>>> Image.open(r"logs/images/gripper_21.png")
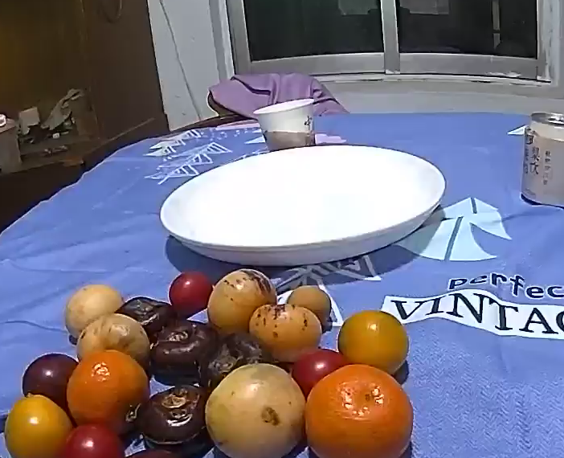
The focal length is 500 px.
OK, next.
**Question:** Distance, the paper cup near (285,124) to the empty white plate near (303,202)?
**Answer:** 132 millimetres

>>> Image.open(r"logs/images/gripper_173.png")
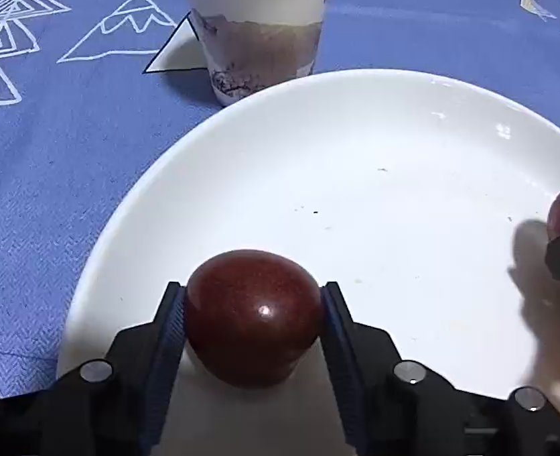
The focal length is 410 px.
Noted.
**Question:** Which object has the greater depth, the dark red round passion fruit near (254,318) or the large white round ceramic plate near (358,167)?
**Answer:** the large white round ceramic plate

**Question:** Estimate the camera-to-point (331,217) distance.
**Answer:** 163 millimetres

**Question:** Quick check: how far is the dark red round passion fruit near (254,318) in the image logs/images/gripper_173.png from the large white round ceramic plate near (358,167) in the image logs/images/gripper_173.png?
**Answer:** 97 millimetres

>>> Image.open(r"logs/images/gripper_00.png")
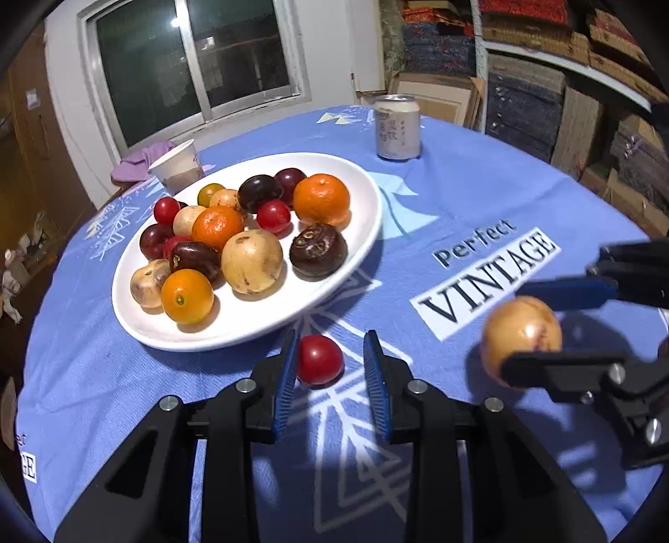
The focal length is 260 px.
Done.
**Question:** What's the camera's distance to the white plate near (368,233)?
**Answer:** 163 millimetres

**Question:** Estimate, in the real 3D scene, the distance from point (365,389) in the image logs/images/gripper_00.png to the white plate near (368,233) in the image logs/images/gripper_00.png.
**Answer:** 95 millimetres

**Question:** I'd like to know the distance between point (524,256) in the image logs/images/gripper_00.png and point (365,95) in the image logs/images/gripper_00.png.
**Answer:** 1586 millimetres

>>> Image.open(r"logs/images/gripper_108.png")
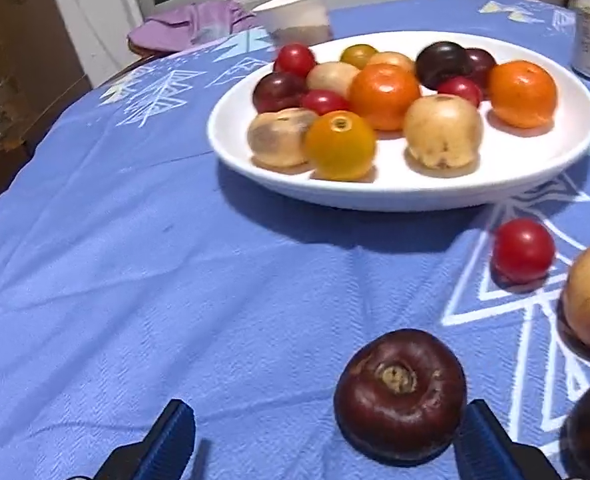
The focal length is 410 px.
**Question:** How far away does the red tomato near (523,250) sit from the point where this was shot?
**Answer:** 145 millimetres

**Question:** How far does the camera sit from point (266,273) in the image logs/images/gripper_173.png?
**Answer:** 107 millimetres

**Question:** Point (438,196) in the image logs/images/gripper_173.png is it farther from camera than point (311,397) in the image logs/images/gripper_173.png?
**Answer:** yep

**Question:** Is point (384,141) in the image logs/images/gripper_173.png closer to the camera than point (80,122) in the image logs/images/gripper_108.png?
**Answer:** yep

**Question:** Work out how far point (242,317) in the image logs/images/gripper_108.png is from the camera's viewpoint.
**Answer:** 175 millimetres

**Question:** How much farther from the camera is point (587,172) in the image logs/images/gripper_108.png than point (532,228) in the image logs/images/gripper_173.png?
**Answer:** 30 millimetres

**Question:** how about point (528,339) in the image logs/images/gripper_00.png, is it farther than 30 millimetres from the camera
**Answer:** yep

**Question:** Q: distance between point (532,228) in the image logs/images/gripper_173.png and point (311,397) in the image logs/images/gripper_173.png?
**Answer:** 131 millimetres

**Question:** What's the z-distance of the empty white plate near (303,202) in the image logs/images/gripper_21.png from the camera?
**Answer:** 495 millimetres

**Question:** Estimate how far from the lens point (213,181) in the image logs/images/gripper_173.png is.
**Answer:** 145 millimetres

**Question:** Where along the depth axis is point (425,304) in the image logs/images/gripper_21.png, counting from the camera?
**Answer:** 313 millimetres

